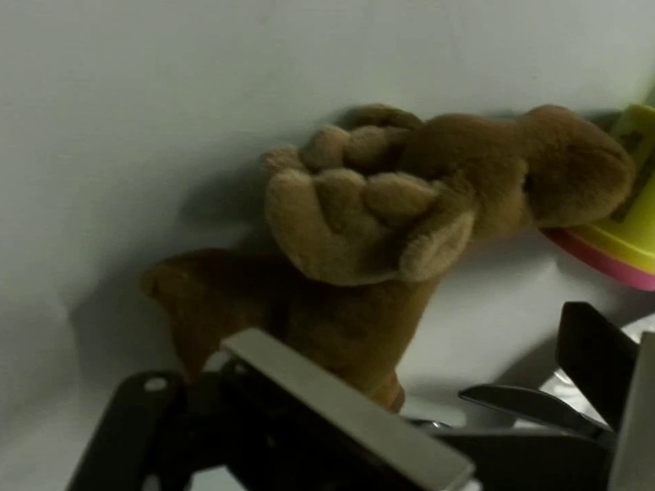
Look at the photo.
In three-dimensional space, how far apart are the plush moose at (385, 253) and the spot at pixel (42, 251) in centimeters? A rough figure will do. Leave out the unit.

17

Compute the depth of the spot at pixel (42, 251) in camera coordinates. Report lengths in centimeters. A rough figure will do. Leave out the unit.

24

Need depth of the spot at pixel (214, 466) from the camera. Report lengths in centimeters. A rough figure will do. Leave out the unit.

11

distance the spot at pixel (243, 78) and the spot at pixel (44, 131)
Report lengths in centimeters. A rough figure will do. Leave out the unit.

9

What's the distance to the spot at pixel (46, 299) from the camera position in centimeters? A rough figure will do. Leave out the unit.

25

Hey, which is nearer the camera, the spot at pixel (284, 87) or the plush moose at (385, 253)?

plush moose at (385, 253)

